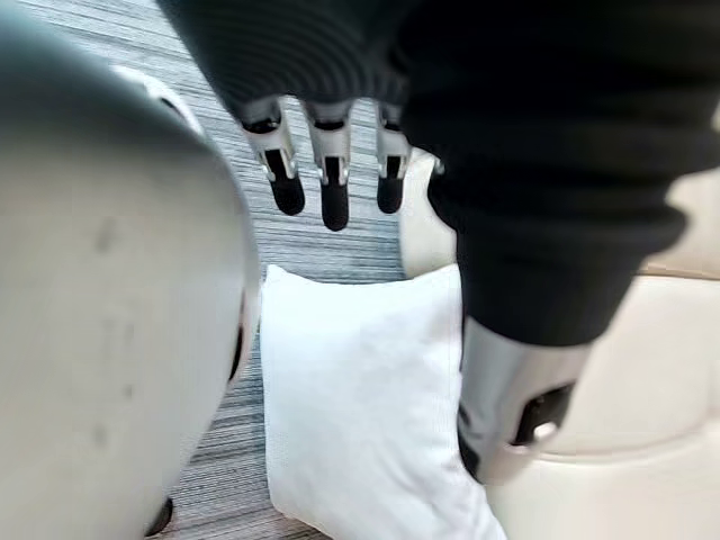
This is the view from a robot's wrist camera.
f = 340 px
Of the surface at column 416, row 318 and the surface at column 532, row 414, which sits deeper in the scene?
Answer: The surface at column 416, row 318
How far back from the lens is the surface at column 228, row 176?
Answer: 16.2 cm
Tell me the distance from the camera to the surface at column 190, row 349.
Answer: 13.9 cm
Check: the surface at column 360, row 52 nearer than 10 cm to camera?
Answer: Yes
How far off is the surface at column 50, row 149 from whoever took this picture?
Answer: 8.8 cm
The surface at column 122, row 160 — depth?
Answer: 10.4 cm
